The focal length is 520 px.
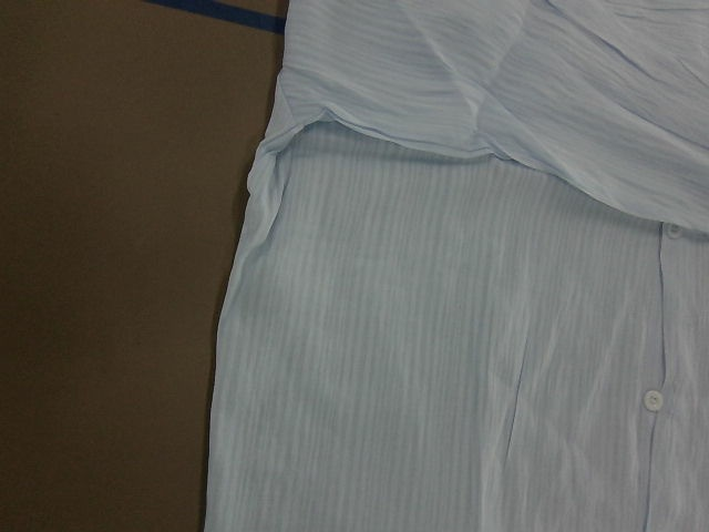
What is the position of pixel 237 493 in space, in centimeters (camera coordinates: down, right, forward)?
(11.3, -5.9, 25.9)

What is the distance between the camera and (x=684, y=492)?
0.31 metres

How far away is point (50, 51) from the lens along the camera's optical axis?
0.27 m

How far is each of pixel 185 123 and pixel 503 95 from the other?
0.19 m

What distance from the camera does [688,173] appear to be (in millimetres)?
336

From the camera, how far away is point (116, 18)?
10.80 inches

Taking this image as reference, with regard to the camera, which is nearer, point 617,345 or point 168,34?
point 168,34

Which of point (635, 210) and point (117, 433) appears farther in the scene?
point (635, 210)

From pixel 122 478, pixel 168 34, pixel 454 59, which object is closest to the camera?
pixel 122 478

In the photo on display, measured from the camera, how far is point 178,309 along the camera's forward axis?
0.868ft

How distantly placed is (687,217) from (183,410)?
0.33 metres

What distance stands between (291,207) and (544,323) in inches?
6.40

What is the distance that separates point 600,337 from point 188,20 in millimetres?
300

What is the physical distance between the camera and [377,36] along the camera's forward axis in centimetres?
30.2

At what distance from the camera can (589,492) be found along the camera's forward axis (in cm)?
29.9

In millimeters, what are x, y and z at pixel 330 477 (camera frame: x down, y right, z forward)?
(109, -13, 270)

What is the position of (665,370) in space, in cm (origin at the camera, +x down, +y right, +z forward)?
(6.3, 19.2, 31.8)

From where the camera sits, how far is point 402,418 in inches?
11.06

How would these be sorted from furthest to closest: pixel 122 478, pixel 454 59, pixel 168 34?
pixel 454 59
pixel 168 34
pixel 122 478

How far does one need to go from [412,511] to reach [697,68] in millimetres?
344

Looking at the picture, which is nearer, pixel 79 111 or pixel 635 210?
pixel 79 111

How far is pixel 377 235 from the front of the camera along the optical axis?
290 mm

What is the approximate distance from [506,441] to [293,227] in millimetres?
170
